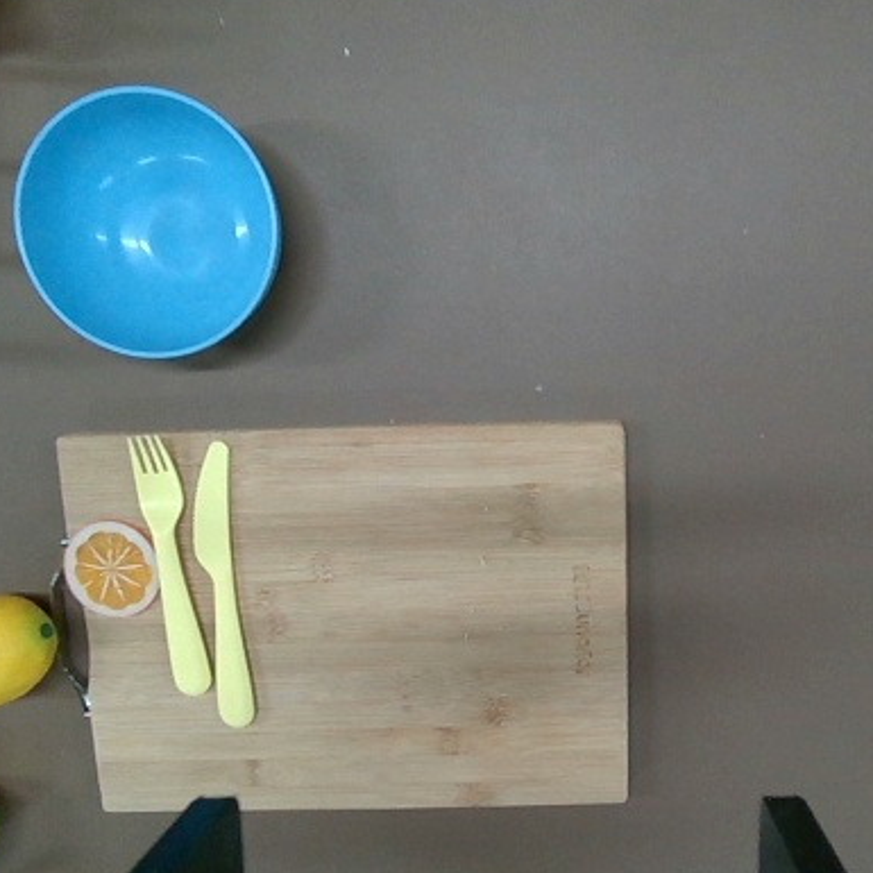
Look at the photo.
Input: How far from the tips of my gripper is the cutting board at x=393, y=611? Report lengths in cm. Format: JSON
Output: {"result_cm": 37.1}
